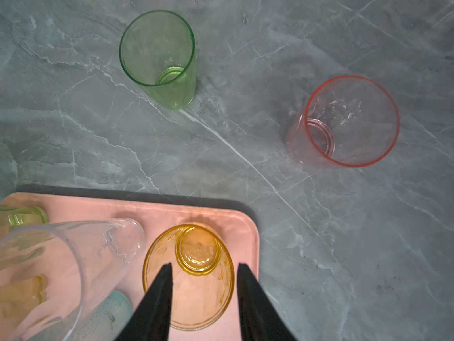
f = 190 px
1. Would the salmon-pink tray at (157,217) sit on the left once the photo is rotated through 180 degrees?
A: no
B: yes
A
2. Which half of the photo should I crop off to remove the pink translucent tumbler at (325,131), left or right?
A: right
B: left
A
